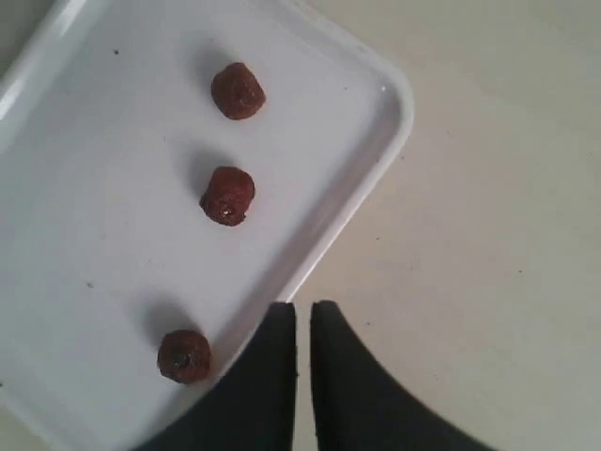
Please report the distance between the lens and the surface at (360, 387).
Options: 293 millimeters | 151 millimeters | 40 millimeters | 78 millimeters
78 millimeters
Say the depth of the surface at (423, 109).
Options: 118 millimeters | 235 millimeters
235 millimeters
What depth does the camera see the surface at (138, 285) at?
Options: 246 millimeters | 123 millimeters
246 millimeters
From the viewpoint of this shot, is the surface at (319, 79) under 110 millimeters away?
Options: No | Yes
No
Find the depth of the surface at (289, 38).
Options: 66 millimeters | 242 millimeters | 464 millimeters | 126 millimeters
242 millimeters
Length of the straight line joining the surface at (289, 38) and the surface at (470, 61)?
Options: 21 millimeters | 44 millimeters | 92 millimeters
92 millimeters
Give the depth of the surface at (470, 61) relative to the camera.
Options: 234 millimeters | 110 millimeters | 52 millimeters | 24 millimeters
234 millimeters
